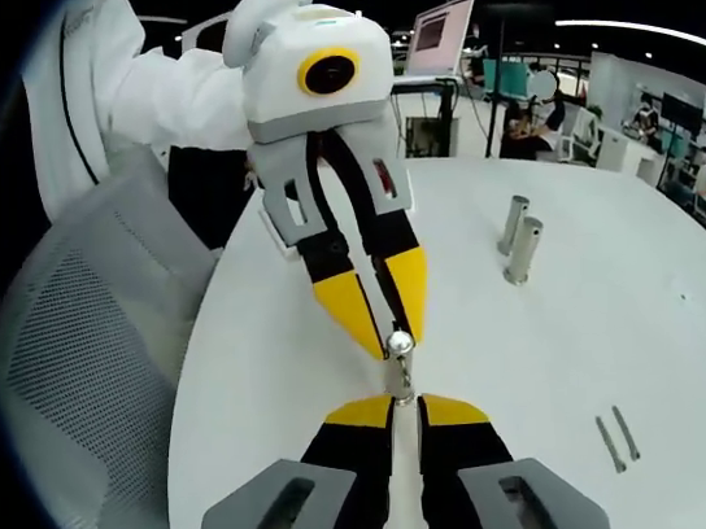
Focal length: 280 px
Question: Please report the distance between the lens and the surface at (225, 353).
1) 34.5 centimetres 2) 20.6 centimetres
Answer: 2) 20.6 centimetres

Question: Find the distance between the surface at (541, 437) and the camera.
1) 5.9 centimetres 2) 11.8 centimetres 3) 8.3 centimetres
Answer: 2) 11.8 centimetres

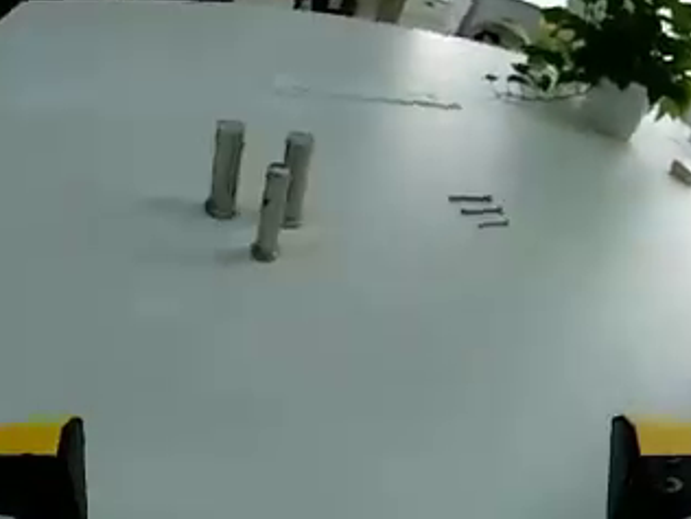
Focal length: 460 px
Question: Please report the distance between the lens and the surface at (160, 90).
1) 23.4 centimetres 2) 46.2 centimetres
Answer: 2) 46.2 centimetres

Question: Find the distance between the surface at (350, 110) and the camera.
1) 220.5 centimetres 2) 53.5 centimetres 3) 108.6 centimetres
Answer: 2) 53.5 centimetres

